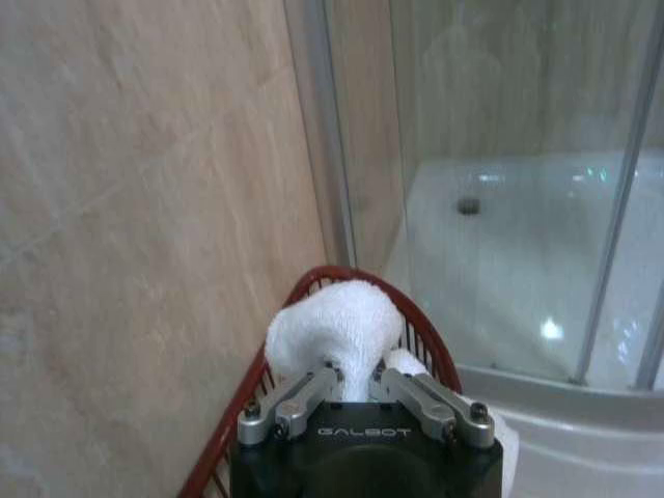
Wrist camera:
Q: Let me know the depth of the towel @ <334, 327>. (in mm) Roughly is fine. Digits only.
A: 168
Q: Can you tell me which is farther away, pixel <527, 85> or pixel <351, 240>?
A: pixel <351, 240>
Q: How far is pixel <346, 251> from where the picture was taken, in mm? Roughly is fine. Digits only.
A: 527
Q: What's the depth to pixel <611, 21>, in mm? Roughly is fine. Digits only.
A: 331
Q: Let me check the distance from the towel @ <334, 327> to pixel <351, 240>. (in mm) Roughly is fine. Digits only.
A: 357
